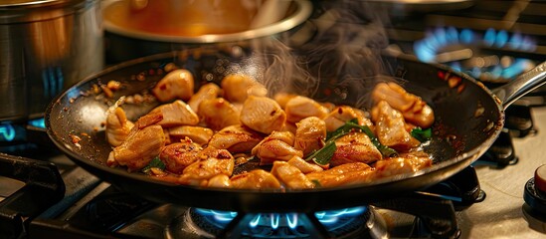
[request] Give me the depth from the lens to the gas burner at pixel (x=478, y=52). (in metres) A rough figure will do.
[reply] Roughly 0.89 m from the viewpoint.
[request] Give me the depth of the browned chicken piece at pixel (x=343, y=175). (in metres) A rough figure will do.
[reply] Roughly 0.64 m from the viewpoint.
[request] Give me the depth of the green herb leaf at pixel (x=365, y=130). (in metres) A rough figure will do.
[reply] Roughly 0.72 m from the viewpoint.
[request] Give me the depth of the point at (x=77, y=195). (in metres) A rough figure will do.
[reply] Roughly 0.69 m from the viewpoint.
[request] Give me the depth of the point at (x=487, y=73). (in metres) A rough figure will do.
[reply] Roughly 0.85 m from the viewpoint.
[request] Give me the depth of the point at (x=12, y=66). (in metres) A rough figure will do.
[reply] Roughly 0.73 m from the viewpoint.
